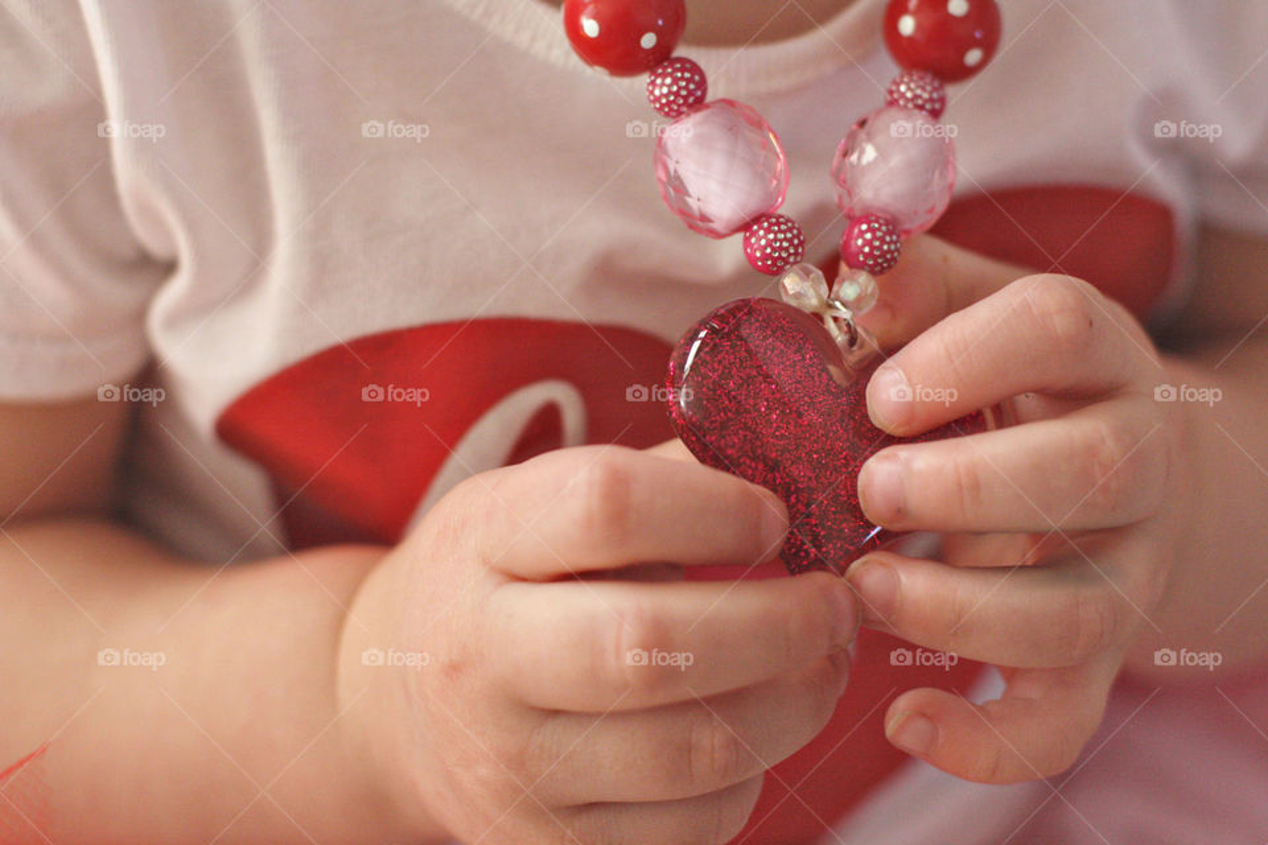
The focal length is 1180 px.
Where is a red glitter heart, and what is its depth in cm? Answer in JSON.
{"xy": [787, 423], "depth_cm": 14.8}
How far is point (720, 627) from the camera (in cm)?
14.2
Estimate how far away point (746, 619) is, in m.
0.142
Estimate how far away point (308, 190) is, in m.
0.185
